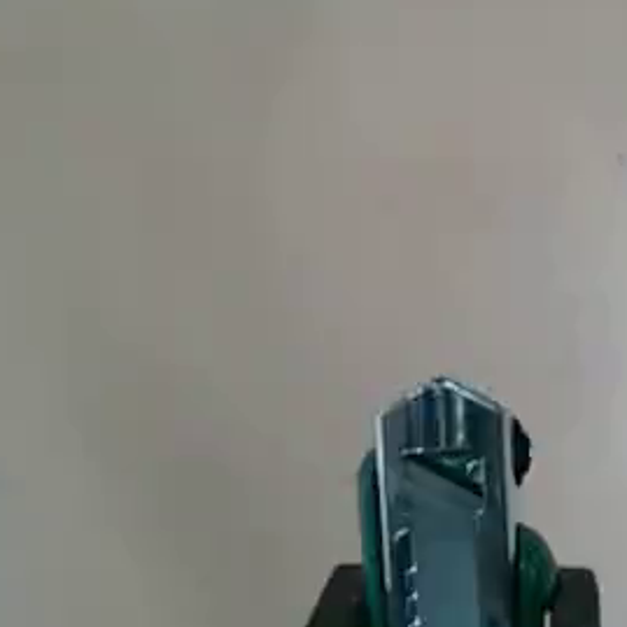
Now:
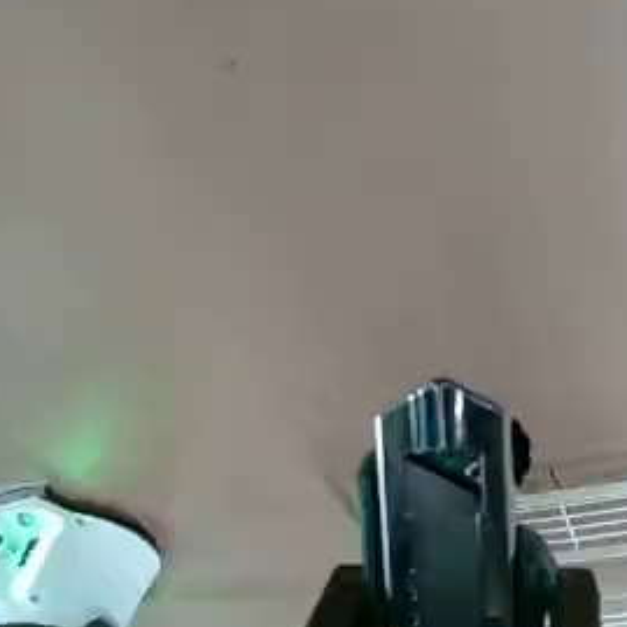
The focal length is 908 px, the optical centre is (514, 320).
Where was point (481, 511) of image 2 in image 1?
moved
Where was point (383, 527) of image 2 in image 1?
moved
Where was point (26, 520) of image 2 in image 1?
out of view
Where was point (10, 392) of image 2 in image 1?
out of view
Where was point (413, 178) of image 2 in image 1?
out of view
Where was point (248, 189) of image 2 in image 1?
out of view
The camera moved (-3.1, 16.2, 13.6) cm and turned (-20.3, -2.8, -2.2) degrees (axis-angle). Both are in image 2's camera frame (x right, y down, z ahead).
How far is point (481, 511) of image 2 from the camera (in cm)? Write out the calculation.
In image 1: it moved, so can't triangulate
Depth by eye: about 13.9 cm
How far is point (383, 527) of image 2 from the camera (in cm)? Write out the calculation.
In image 1: it moved, so can't triangulate
Depth by eye: about 14.0 cm
